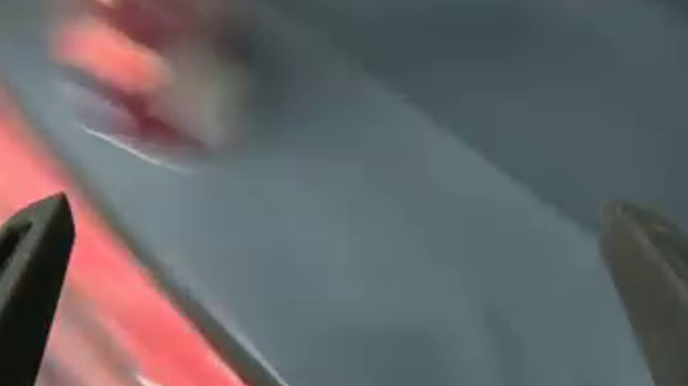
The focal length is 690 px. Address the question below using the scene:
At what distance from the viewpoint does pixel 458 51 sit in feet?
1.167

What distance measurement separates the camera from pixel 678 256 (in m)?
0.106

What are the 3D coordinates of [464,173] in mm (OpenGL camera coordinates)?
(52, 8, -307)

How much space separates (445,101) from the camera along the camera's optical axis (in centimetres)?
33.2

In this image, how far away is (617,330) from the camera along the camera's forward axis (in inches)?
10.46

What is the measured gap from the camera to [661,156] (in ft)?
1.065

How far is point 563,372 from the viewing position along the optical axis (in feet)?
0.828

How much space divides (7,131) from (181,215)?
0.108 metres

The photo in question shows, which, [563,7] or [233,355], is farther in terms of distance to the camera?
[563,7]

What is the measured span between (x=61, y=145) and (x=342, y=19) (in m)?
0.155

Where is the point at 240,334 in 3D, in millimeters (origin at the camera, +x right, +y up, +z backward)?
(-38, -52, -249)

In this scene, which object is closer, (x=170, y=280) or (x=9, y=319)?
(x=9, y=319)

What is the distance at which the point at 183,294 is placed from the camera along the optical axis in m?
0.259

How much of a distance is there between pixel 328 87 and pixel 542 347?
153 mm

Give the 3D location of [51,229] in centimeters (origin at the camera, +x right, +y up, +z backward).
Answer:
(-4.7, -0.6, -10.7)

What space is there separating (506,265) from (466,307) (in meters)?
0.027

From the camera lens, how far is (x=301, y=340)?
24.9cm

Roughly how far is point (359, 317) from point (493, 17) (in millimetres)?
196

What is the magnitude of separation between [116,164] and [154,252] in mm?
51

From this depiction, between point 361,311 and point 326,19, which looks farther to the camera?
point 326,19

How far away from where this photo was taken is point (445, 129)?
322 millimetres

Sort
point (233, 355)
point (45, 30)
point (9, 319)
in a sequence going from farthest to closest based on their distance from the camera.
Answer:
point (45, 30) → point (233, 355) → point (9, 319)

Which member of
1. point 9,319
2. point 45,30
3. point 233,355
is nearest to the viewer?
point 9,319
